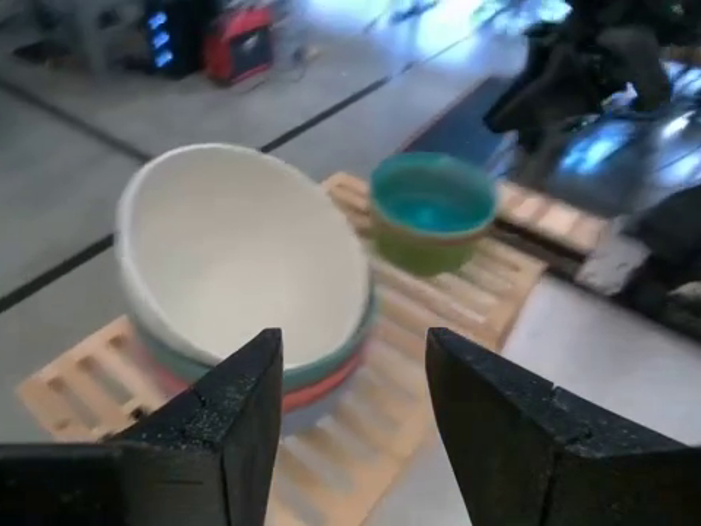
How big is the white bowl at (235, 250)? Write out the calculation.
Real size ≈ 15.5 cm
Edge pixels: (162, 155), (315, 385)
Size in pixels = √((315 - 162)² + (385 - 155)²) = 276 px
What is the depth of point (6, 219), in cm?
216.0
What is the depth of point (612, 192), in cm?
229.5
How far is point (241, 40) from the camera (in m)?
3.211
